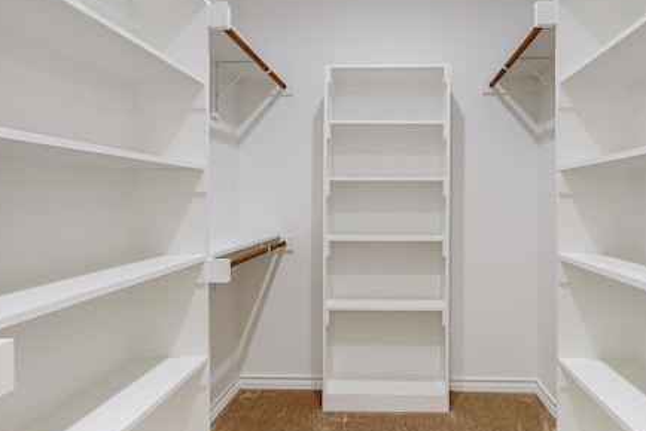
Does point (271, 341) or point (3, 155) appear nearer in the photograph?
point (3, 155)

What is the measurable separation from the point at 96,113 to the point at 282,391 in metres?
1.93

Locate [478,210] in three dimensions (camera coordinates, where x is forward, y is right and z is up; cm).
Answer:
(267, 92, 3)

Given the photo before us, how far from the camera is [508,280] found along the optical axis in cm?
266

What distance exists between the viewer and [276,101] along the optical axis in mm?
2830

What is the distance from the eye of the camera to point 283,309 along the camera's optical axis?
2859mm

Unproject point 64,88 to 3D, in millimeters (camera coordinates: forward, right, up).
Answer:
(1416, -719, 362)

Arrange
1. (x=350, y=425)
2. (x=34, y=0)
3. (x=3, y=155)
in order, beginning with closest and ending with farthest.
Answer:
1. (x=34, y=0)
2. (x=3, y=155)
3. (x=350, y=425)

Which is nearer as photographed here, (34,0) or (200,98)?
(34,0)

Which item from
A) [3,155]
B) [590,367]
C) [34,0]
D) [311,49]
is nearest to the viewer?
[34,0]

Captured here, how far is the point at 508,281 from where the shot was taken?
8.72 ft

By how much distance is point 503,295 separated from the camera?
105 inches

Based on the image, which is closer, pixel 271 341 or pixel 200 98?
pixel 200 98

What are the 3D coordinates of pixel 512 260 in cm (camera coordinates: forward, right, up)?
(265, 112, -27)

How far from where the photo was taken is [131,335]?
68.6 inches

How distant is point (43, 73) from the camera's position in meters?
1.34

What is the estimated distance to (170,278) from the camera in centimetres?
174

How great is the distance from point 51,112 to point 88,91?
16 centimetres

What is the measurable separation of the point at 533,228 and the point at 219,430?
78.5 inches

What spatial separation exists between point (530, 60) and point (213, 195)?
1839 millimetres

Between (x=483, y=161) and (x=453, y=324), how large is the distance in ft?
3.23

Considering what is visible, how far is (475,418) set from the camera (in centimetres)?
236

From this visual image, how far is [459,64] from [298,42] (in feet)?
3.16
